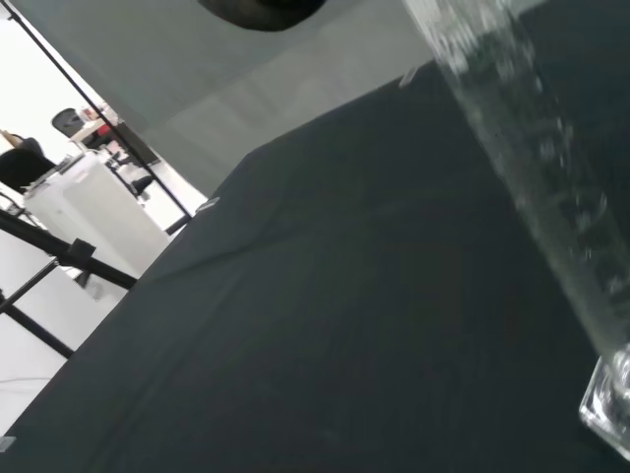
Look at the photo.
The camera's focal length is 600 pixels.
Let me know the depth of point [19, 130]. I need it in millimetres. 6831
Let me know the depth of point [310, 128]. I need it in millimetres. 927
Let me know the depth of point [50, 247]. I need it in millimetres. 829
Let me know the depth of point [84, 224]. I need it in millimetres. 2642
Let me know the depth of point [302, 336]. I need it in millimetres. 459
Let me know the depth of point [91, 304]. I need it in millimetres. 2822
